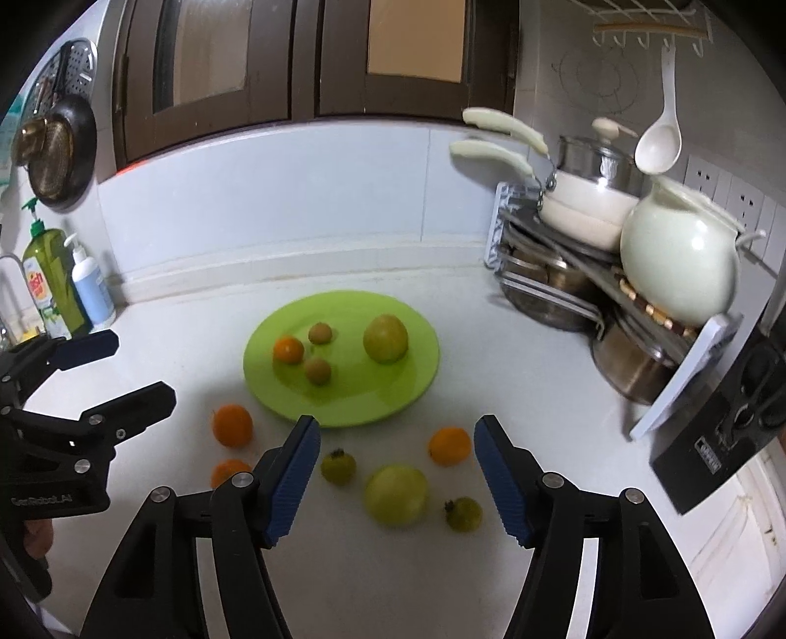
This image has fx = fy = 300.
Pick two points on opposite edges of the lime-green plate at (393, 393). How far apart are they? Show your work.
True size ≈ 22.1 cm
Edge pixels: (243, 374), (439, 343)
Size in the image = sqrt((439 - 243)^2 + (374 - 343)^2) = 198 px
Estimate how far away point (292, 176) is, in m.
0.399
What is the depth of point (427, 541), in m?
0.195
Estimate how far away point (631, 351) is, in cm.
28.8
